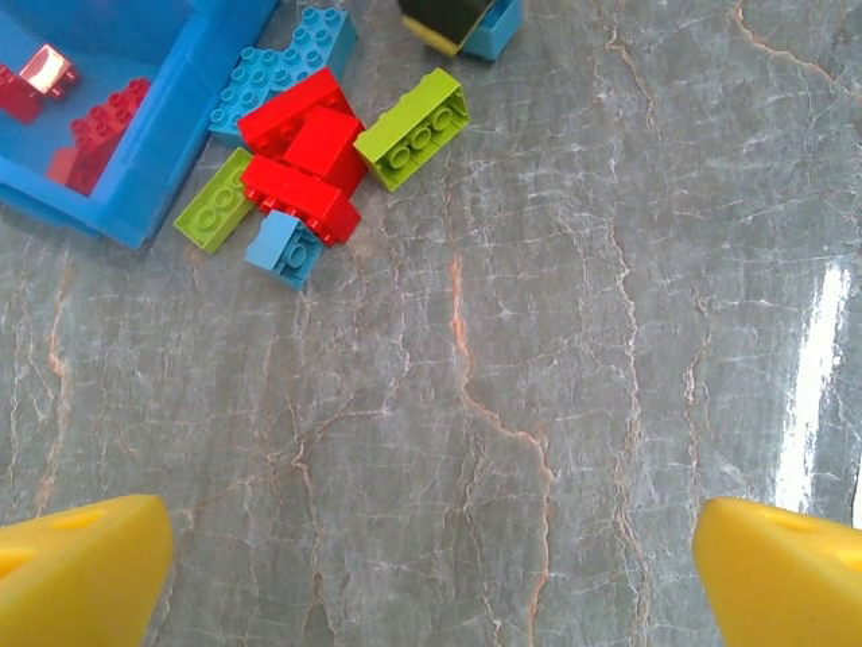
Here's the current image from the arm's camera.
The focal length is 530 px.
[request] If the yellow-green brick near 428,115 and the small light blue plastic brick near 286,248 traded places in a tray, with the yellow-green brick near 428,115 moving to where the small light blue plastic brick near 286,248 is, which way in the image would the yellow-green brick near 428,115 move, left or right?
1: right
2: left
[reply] 2
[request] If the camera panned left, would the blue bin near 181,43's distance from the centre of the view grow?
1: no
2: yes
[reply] 1
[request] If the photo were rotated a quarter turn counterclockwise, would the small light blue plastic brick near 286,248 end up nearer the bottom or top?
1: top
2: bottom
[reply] 2
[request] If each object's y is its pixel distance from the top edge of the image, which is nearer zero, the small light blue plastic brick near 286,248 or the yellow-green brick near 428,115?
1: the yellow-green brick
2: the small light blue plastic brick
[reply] 1
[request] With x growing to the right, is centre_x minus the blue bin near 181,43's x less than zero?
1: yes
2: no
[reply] 2
